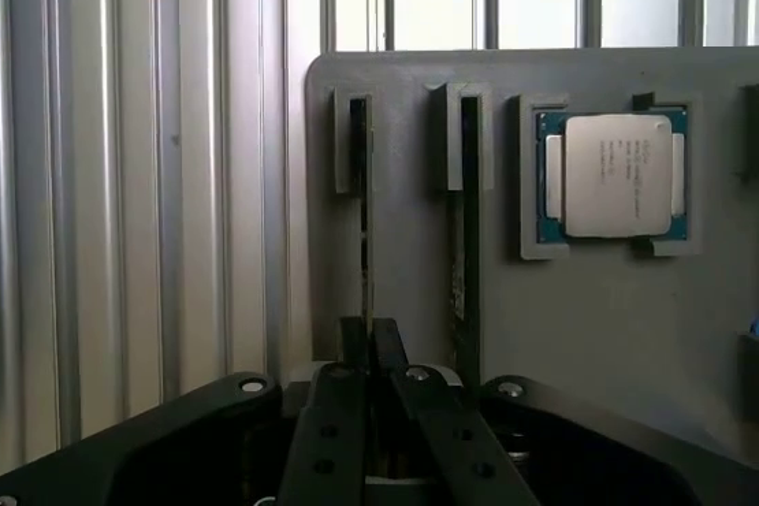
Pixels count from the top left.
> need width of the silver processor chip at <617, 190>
3.7 cm
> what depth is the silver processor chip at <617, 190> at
18.3 cm
